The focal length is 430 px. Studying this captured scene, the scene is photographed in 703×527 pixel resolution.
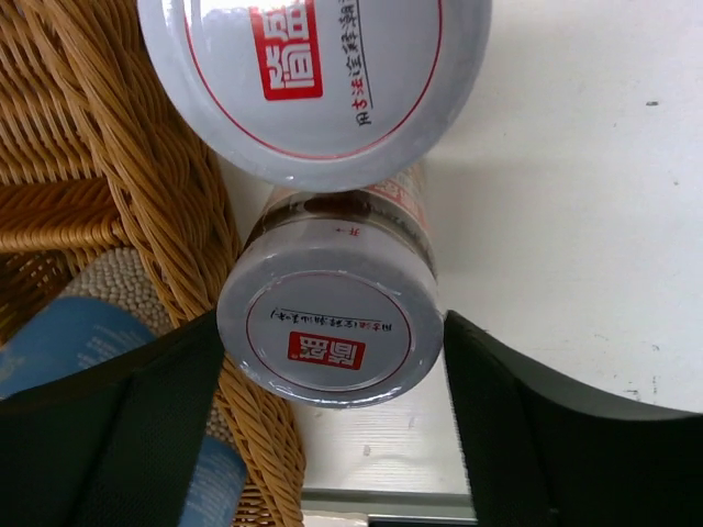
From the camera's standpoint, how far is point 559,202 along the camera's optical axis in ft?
0.616

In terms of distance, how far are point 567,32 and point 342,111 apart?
0.118 metres

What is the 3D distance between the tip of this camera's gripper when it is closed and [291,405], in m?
0.159

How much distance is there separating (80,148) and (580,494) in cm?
20.9

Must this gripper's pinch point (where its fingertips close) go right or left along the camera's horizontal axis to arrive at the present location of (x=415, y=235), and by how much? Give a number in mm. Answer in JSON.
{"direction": "right", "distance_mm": 24}

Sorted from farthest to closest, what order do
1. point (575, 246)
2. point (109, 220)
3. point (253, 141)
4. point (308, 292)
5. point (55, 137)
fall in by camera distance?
point (575, 246), point (55, 137), point (109, 220), point (308, 292), point (253, 141)

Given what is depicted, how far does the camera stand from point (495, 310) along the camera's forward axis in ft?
0.741

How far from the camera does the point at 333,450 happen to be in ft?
1.034

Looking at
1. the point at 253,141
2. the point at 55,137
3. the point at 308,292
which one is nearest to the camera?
the point at 253,141

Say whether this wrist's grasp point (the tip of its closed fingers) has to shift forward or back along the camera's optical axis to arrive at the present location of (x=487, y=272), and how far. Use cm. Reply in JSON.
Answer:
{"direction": "forward", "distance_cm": 6.3}

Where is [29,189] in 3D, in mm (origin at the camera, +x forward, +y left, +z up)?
(182, 138, 35)

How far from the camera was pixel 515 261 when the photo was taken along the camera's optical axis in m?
0.207

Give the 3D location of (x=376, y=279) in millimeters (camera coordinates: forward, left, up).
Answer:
(102, -6, -2)

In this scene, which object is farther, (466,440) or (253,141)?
(466,440)

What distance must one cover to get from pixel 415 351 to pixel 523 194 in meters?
0.107

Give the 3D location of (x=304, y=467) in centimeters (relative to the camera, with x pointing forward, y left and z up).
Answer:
(31.1, 3.4, -14.3)

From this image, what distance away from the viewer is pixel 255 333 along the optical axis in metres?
0.115

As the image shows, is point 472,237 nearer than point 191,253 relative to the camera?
No

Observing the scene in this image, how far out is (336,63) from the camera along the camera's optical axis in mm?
74

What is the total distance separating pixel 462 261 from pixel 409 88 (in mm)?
143

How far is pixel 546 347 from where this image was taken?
0.239 metres

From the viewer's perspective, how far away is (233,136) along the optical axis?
84 millimetres

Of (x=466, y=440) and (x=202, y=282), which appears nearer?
(x=466, y=440)

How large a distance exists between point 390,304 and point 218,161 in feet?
0.388

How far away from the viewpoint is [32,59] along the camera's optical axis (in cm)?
15.9

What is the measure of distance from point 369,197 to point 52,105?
14.7cm

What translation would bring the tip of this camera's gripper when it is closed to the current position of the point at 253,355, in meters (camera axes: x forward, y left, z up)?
(-0.029, 0.021, -0.007)
